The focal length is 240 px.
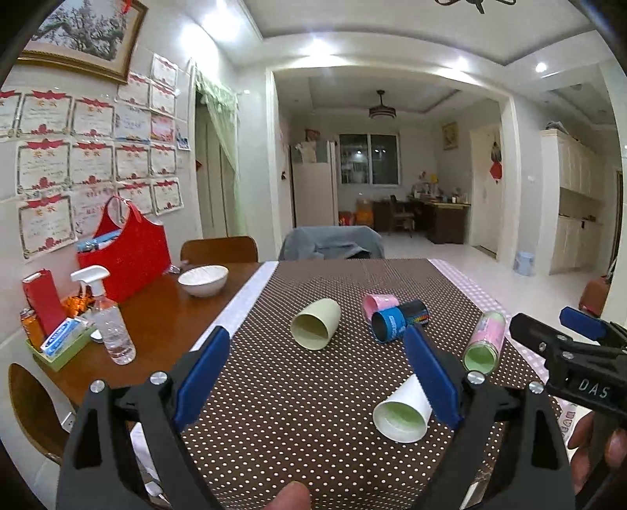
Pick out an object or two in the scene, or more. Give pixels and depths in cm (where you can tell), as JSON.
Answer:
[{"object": "spray bottle", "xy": [108, 318]}, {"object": "white paper cup", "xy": [404, 410]}, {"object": "pink cup", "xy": [378, 304], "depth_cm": 49.2}, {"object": "white bowl", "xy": [204, 279]}, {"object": "pale green cup", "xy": [316, 324]}, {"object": "dotted brown tablecloth", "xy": [282, 392], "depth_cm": 34.1}]

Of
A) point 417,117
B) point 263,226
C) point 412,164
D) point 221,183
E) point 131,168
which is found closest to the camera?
point 131,168

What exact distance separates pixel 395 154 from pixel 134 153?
5.111 m

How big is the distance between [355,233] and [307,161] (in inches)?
121.39

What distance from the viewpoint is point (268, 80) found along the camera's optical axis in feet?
6.821

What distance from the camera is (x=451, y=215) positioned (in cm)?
368.6

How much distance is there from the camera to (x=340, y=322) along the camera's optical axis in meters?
0.537

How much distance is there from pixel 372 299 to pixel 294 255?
734 millimetres

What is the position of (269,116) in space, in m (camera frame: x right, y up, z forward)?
(-0.487, 1.576, 2.231)

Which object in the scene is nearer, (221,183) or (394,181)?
(221,183)

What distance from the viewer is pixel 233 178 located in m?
2.342

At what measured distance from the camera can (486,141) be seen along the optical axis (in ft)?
9.533

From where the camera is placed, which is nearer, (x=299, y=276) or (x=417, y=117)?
(x=299, y=276)

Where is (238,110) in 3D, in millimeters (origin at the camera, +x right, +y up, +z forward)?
(-842, 1667, 2170)

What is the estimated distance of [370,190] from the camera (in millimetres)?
5093

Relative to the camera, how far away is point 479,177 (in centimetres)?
327.1

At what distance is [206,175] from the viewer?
7.395ft

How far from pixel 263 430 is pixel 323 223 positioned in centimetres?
399.6
